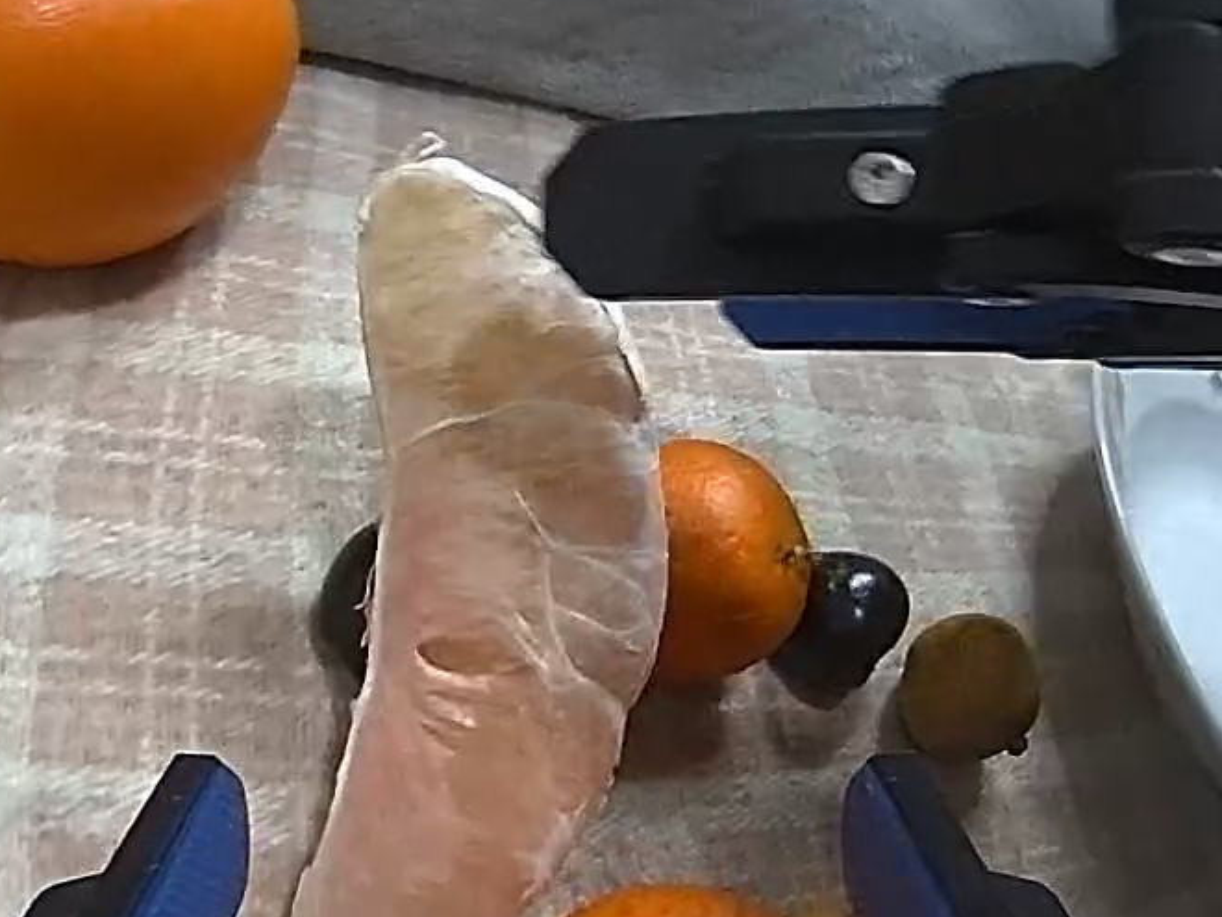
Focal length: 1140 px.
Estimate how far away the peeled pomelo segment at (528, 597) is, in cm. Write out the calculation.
Physical size ≈ 3.7 cm
Endpoints: (375, 582), (662, 611)
Apparent size = √((662 − 375)² + (611 − 582)²) = 288 px
Distance from the camera = focal length × physical size ÷ apparent size = 1140 × 3.7 ÷ 288 = 14.6 cm
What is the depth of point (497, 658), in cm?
14.0
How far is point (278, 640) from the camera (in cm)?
16.2
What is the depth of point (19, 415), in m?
0.164
